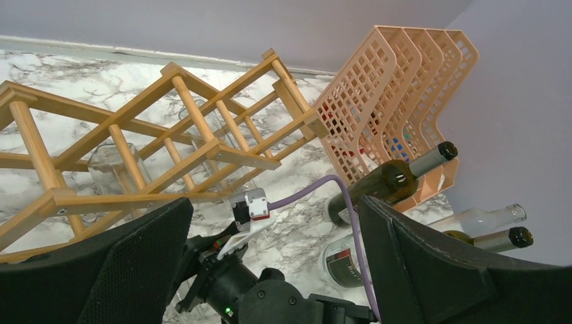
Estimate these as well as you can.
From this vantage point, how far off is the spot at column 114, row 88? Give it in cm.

56.1 cm.

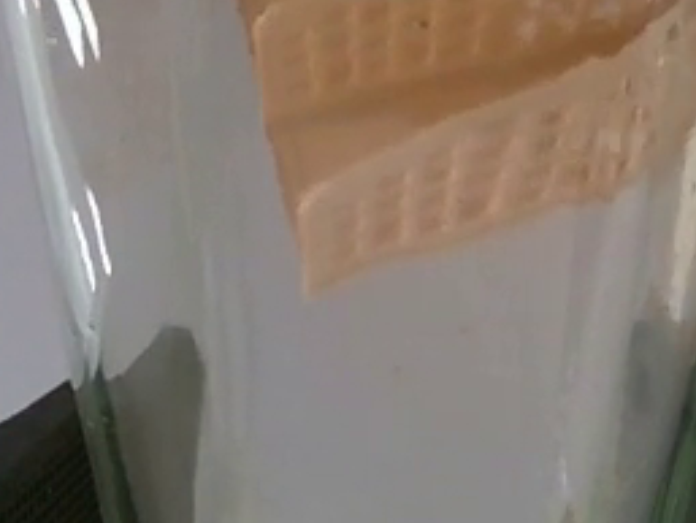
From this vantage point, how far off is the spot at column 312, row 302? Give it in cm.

8.6 cm.

